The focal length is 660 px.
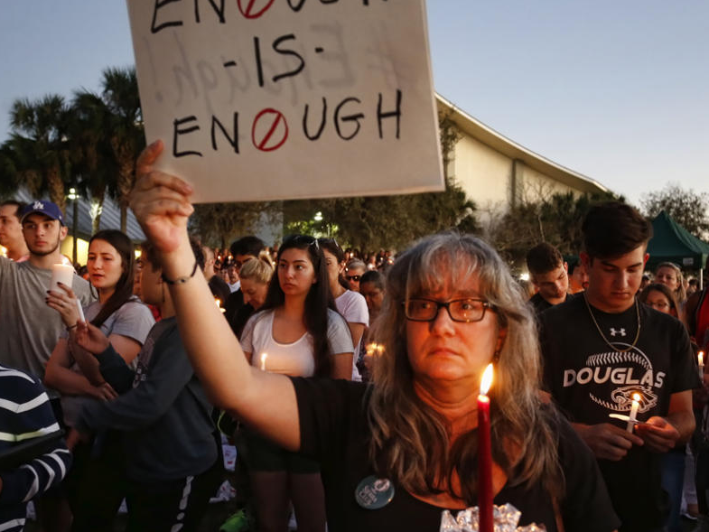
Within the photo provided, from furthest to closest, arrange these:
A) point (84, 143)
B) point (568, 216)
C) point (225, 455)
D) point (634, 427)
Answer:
point (568, 216) > point (84, 143) > point (225, 455) > point (634, 427)

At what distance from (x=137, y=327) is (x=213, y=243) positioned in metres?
32.2

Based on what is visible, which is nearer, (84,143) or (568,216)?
(84,143)

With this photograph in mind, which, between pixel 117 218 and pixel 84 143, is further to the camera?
pixel 117 218

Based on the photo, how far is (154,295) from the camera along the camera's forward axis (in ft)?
11.8

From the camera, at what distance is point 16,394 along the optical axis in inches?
108

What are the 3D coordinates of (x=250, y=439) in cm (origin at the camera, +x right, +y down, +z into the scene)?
(-60, 100, 383)

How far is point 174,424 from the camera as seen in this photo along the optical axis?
3.26 m

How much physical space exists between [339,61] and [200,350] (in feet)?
2.43

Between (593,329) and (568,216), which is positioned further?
(568,216)

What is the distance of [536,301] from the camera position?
16.0 ft

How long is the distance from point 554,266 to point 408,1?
356 cm

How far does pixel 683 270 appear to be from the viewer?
2254 cm

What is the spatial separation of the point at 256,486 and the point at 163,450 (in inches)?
29.5

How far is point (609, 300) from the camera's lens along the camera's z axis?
9.88ft

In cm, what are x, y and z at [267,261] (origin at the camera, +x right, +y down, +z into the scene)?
(-87, -4, 667)

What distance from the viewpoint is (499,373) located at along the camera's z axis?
179 cm

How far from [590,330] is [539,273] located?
174 centimetres

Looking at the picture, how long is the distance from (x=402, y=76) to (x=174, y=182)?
58 cm

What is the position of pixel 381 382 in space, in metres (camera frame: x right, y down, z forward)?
(0.08, 0.32, 1.82)

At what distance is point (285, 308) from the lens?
4.13 metres

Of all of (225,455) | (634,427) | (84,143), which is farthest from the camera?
(84,143)

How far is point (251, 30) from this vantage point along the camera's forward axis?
1.60m
